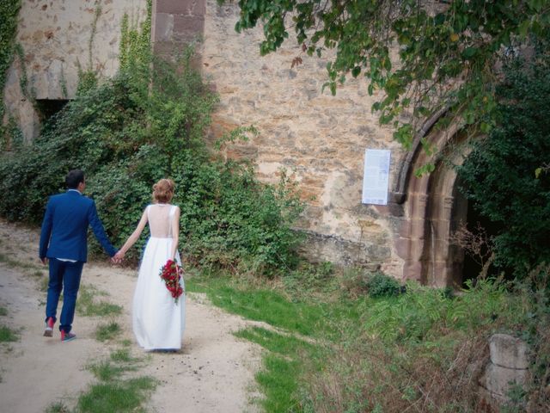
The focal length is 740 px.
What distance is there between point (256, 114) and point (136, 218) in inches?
101

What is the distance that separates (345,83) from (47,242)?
5813 millimetres

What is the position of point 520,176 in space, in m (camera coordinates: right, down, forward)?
(2.99, -0.36, 9.06)

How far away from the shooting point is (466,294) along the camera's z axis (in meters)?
6.89

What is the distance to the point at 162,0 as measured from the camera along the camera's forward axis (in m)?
11.8

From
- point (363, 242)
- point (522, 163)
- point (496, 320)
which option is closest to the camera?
point (496, 320)

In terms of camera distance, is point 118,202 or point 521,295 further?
point 118,202

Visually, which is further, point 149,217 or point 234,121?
point 234,121

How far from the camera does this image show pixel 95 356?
6.43 meters

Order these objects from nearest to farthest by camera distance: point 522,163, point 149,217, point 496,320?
point 496,320
point 149,217
point 522,163

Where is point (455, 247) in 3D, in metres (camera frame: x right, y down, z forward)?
(2.73, 0.62, 11.23)

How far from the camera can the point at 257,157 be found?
38.3 ft

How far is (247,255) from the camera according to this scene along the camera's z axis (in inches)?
412

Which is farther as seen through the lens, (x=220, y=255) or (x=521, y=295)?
(x=220, y=255)

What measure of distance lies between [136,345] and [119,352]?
1.12 ft

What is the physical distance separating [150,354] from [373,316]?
2175mm

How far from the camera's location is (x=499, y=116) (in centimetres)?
729

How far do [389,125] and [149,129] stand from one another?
11.9ft

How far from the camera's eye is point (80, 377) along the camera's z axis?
590cm

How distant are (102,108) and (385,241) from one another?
16.2 ft

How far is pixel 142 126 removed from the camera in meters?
11.6

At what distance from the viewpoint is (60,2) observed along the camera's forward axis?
1338cm

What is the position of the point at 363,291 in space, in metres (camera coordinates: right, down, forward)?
(1.27, 1.20, 10.58)
